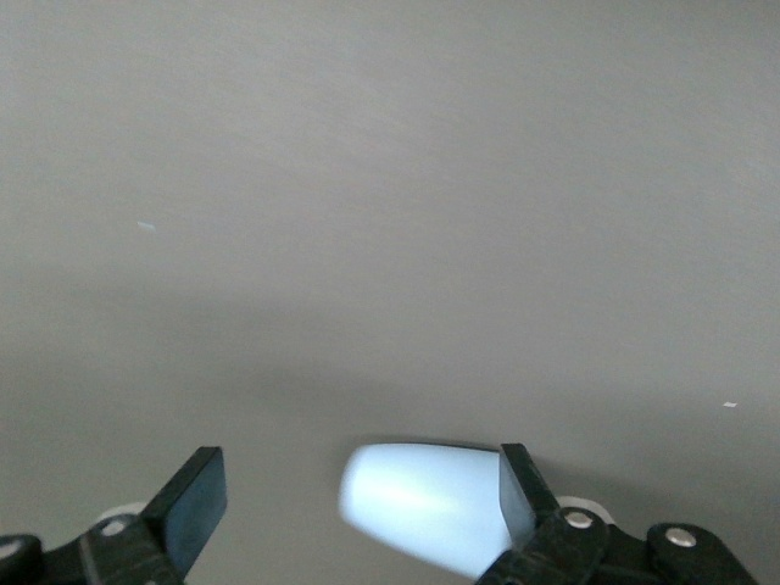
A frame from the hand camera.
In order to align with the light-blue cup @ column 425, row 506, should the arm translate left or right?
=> Right.
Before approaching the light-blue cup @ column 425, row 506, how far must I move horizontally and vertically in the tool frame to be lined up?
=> Right: 0.030 meters, down: 0.077 meters.
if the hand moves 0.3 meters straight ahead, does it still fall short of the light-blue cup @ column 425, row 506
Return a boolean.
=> False
